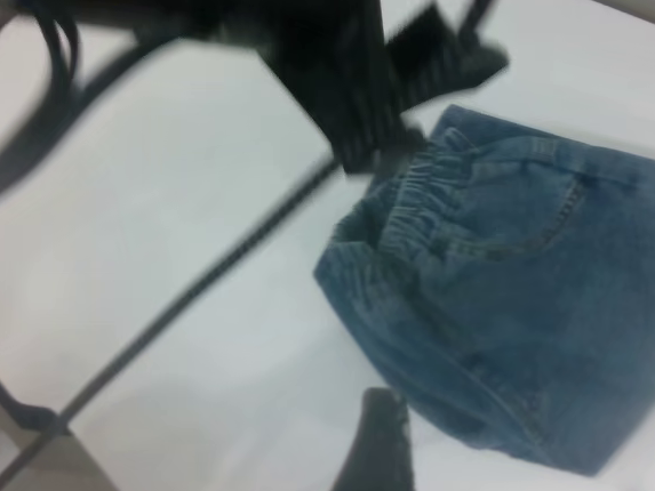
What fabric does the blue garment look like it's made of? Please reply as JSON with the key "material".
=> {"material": "denim"}
How far does the camera sit from the waistband near (425,192)? Give it in centimetres. Number only.
=> 53.3
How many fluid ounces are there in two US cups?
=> 16 fluid ounces
depth from camera for the pants near (540,300)
Give it in centimetres. Number only.
=> 47.4
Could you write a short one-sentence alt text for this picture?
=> A black robotic gripper hovers over a folded blue garment with a gathered elastic waist on a white surface.
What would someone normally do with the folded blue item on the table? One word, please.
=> Wear
